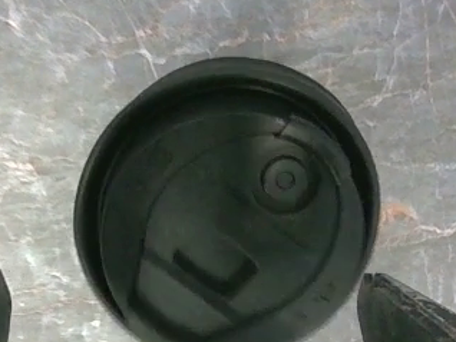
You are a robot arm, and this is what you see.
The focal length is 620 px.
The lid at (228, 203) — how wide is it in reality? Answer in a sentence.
Width-wise, the lid at (228, 203) comes in at 8.5 cm.
